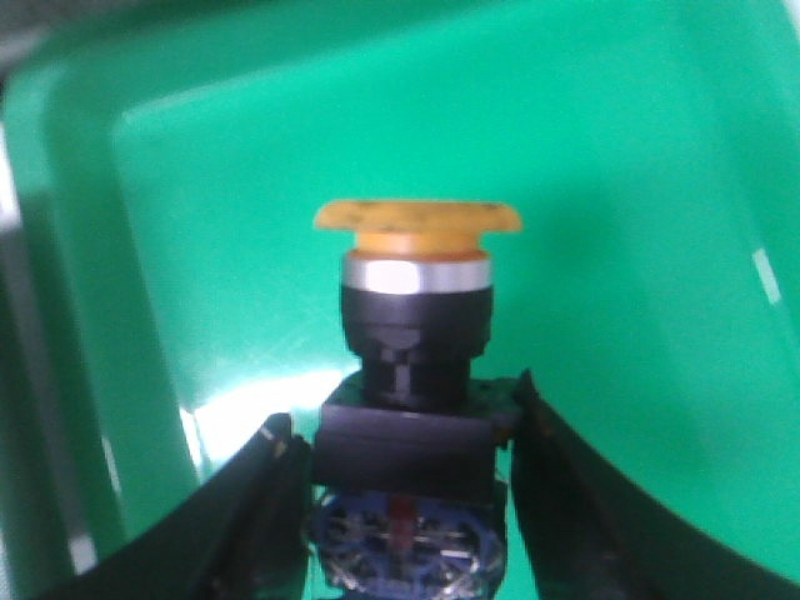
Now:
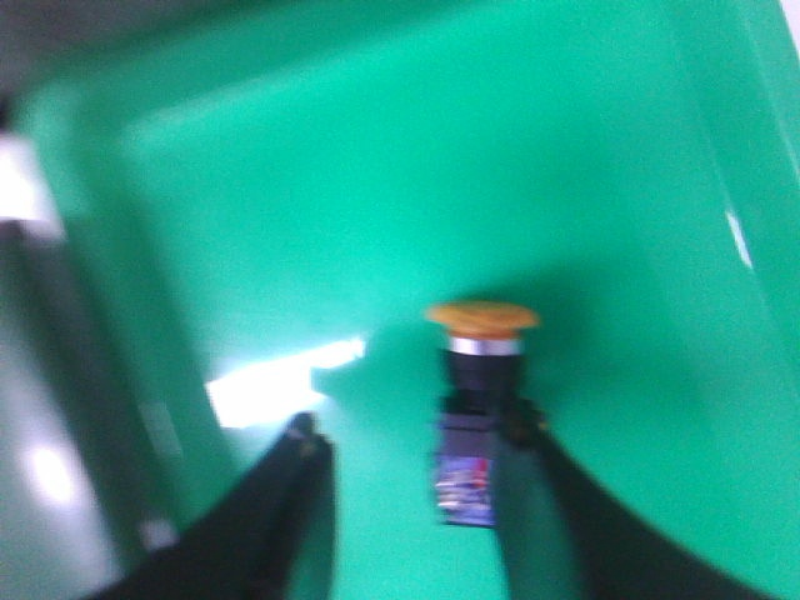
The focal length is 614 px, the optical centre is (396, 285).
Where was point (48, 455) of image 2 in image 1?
out of view
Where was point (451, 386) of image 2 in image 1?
moved
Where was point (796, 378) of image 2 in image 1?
out of view
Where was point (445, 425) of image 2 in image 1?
moved
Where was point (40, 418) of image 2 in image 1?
out of view
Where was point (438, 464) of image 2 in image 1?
moved
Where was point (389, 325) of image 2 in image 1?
hidden
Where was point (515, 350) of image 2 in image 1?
moved
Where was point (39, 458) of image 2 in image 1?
out of view
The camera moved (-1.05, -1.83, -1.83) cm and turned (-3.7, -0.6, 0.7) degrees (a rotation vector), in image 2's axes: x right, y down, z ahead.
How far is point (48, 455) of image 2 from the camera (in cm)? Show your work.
Match in image 1: out of view, so can't triangulate
Estimated depth: about 18.3 cm
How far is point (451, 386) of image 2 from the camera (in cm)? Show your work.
Match in image 1: it moved, so can't triangulate
Estimated depth: about 22.3 cm
